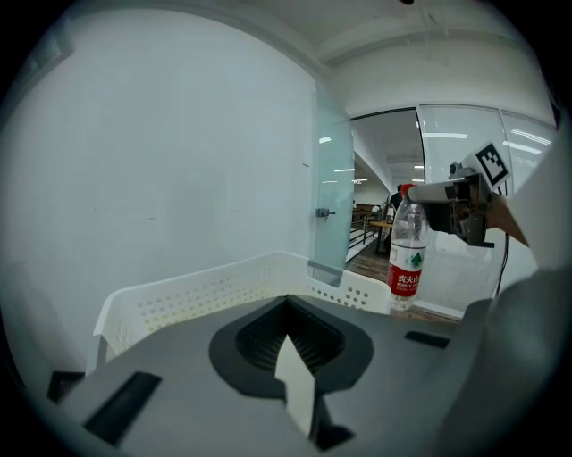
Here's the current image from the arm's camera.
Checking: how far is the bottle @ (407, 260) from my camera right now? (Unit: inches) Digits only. 6.5
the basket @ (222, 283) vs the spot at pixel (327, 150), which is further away spot at pixel (327, 150)
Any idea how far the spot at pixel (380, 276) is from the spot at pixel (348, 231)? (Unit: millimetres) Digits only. 1298
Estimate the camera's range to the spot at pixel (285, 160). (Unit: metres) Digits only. 0.923
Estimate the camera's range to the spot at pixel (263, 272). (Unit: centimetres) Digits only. 31.6
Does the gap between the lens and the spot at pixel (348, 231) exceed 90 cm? Yes
